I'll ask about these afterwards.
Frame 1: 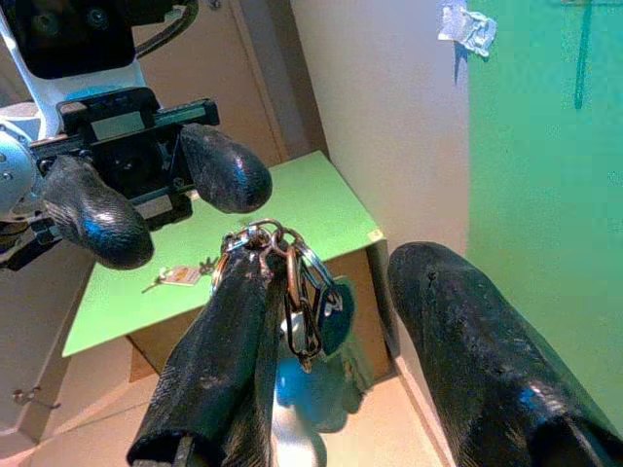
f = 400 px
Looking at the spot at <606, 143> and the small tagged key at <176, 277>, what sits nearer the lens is the spot at <606, 143>.
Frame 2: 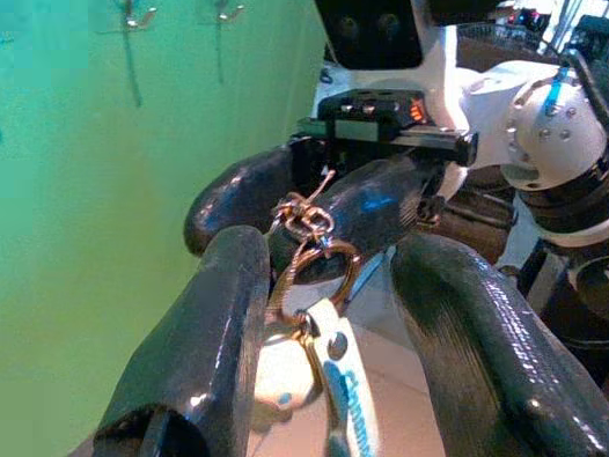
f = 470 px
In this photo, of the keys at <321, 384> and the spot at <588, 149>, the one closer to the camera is the keys at <321, 384>.
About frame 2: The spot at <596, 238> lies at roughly 9.7 inches from the camera.
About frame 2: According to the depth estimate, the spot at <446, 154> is 6.1 inches from the camera.
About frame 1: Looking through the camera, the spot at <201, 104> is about 7.4 inches away.
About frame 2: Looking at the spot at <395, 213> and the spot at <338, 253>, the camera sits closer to the spot at <338, 253>.
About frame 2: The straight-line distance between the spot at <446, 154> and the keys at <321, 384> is 3.3 inches.
